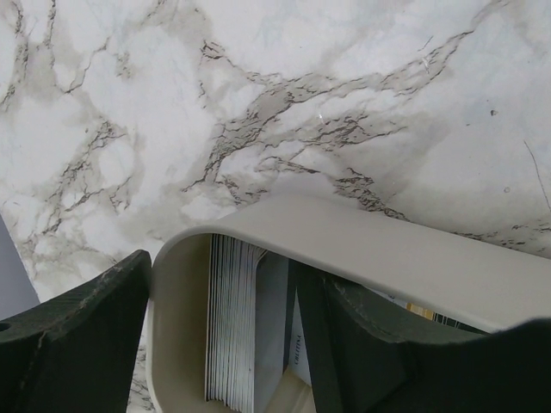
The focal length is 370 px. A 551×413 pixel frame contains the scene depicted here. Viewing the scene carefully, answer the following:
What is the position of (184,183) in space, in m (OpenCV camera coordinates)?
(-0.055, -0.014, 0.219)

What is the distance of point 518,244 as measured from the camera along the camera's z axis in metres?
0.16

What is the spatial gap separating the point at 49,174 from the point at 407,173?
24.6 centimetres

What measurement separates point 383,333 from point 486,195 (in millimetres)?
117

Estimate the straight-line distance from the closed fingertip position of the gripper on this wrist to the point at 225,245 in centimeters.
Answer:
0.5

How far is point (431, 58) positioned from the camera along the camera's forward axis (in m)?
0.16

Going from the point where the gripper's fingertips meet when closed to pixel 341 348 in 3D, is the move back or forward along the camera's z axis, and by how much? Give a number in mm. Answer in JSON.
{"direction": "back", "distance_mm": 59}

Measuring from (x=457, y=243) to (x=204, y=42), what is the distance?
0.498 ft

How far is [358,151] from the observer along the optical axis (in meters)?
0.18

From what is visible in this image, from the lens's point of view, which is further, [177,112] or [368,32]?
[177,112]

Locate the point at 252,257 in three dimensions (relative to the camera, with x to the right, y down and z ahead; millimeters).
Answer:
(-9, 20, 147)

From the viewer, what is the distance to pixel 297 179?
19.1cm

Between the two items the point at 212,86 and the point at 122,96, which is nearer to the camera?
the point at 212,86

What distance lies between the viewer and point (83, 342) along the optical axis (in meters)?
0.08

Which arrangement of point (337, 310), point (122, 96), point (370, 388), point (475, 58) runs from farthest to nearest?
point (122, 96) → point (475, 58) → point (337, 310) → point (370, 388)

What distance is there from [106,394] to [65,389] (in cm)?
2.5

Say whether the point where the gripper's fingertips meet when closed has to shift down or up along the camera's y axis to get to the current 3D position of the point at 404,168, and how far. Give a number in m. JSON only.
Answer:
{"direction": "up", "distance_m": 0.038}

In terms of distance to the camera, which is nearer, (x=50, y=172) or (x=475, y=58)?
(x=475, y=58)

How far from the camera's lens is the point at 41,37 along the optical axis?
232mm

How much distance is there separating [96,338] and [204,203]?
13.6 centimetres

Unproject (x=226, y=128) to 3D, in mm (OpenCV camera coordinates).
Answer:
(-26, -42, 199)

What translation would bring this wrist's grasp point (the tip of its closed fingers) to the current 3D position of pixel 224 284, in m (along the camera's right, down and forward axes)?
(-0.001, 0.011, 0.004)

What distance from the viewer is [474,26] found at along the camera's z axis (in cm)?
14.8

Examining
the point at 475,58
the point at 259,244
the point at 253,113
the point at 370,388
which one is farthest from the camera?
the point at 253,113

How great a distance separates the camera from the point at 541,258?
154 millimetres

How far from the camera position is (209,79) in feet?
0.64

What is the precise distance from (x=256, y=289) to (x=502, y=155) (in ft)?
0.37
